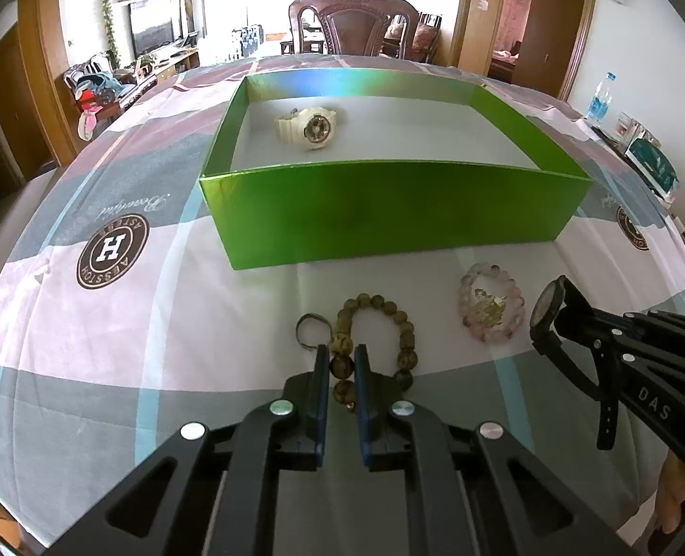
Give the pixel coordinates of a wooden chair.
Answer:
[353,25]

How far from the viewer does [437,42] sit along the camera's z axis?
1.739 meters

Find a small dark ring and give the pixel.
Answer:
(311, 326)

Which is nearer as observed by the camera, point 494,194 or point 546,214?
point 494,194

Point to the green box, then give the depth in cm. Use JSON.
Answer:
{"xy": [396, 212], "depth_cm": 15.8}

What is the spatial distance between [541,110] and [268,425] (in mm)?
816

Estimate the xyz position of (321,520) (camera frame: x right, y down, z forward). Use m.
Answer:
(-0.009, 0.114, 0.099)

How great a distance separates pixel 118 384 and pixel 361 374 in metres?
0.148

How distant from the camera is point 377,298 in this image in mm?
167

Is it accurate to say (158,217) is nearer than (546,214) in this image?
No

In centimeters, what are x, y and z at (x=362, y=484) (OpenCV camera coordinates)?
(1.0, 9.8, 11.1)

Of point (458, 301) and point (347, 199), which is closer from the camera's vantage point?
point (347, 199)

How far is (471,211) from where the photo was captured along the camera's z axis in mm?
167

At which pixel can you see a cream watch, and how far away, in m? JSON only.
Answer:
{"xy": [309, 125], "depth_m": 0.241}

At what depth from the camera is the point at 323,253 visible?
0.178 meters

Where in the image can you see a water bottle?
[601,100]

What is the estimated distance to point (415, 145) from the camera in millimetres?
282

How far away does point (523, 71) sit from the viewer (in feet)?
6.786

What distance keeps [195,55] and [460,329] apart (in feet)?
17.220

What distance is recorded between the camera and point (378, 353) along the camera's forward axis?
0.498 feet

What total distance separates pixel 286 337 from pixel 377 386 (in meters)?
0.076

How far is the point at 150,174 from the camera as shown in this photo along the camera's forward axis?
246 mm

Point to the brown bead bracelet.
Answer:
[379,326]
